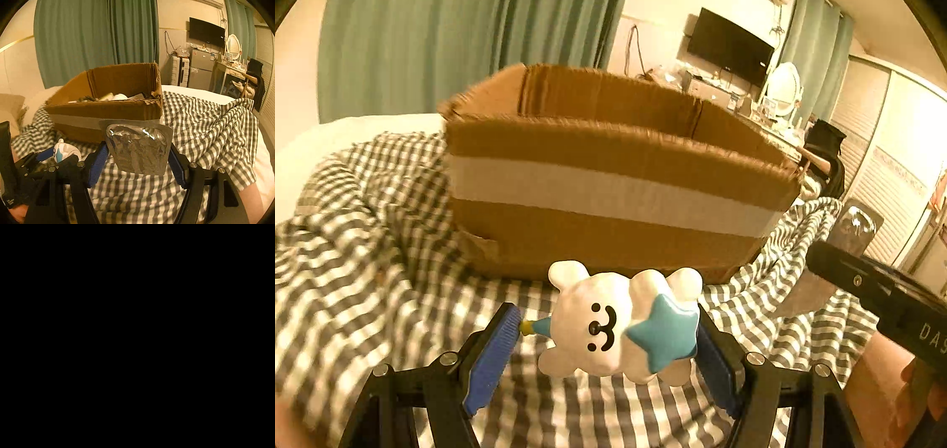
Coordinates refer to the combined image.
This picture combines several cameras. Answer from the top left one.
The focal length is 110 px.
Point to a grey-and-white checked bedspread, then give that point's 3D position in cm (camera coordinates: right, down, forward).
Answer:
(206,120), at (20.7, 1.5, 27.0)

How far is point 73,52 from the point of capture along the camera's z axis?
939mm

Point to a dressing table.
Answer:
[228,69]

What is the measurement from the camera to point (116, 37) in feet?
5.409

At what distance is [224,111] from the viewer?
0.894 feet

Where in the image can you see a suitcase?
[179, 70]

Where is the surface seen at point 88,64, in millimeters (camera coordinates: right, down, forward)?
(-670, -704, 1227)

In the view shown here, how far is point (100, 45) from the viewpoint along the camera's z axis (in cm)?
145.5

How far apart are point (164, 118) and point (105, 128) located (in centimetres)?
25.5

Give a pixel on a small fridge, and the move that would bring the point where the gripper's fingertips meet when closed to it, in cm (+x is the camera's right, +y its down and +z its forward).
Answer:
[201,69], offset (98.3, -75.7, 117.7)

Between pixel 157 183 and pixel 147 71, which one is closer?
pixel 157 183

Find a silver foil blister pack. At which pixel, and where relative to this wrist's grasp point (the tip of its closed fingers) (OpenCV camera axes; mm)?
(139, 146), offset (1, -7, -30)

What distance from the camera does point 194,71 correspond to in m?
1.353

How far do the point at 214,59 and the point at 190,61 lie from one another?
516 mm

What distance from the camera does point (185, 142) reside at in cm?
23.8

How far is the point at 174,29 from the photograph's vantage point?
52.26 inches

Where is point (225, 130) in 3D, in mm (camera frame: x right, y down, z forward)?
(233, 39, 206)

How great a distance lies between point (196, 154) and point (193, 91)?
350mm

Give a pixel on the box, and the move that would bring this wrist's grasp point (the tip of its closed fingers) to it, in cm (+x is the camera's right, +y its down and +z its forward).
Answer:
(102, 110), offset (-5.7, -4.5, 3.7)

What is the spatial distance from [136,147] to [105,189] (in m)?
0.161

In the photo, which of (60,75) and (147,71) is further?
(60,75)

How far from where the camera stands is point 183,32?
1.304m

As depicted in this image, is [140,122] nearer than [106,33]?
Yes
